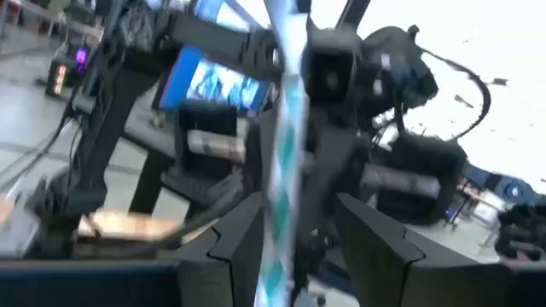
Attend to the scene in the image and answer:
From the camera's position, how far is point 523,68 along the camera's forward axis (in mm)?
2780

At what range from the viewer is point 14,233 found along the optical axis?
1.543 feet

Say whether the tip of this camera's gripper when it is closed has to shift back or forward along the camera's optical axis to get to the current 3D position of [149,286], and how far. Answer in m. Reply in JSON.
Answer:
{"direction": "back", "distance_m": 0.074}

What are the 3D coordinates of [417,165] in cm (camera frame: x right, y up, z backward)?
(9.4, -0.6, -18.2)

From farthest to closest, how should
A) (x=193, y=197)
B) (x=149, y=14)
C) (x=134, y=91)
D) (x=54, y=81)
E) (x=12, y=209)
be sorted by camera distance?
(x=54, y=81), (x=193, y=197), (x=12, y=209), (x=134, y=91), (x=149, y=14)

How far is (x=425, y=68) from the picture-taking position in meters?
0.222

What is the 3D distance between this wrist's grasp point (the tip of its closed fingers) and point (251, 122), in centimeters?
7.4

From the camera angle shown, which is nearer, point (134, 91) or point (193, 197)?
point (134, 91)

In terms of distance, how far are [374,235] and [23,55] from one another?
19.142 ft

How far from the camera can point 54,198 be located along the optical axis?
454 millimetres

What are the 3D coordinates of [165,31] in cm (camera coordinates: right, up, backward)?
(-14.1, 16.0, -35.5)

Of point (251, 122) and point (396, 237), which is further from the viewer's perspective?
point (251, 122)

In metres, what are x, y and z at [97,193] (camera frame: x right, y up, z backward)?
(-0.311, -0.065, -0.480)

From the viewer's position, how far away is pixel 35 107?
2944mm

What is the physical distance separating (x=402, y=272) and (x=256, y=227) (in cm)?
4.1

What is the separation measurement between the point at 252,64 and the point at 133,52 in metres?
0.205

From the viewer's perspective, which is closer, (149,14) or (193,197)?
(149,14)

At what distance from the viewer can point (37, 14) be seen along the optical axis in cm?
415.1

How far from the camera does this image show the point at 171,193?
0.836 metres

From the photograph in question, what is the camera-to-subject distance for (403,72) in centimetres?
22.2

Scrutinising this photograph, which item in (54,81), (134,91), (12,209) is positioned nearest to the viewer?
(134,91)

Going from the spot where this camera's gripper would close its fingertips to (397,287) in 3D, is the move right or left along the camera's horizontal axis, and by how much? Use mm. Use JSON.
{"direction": "right", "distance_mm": 18}

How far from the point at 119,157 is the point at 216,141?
2.910m

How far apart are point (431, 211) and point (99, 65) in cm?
45.5

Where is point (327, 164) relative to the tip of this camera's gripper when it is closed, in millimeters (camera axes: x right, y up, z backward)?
(19, 14, -47)

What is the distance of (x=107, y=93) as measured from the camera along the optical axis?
1.341ft

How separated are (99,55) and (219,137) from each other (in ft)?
1.034
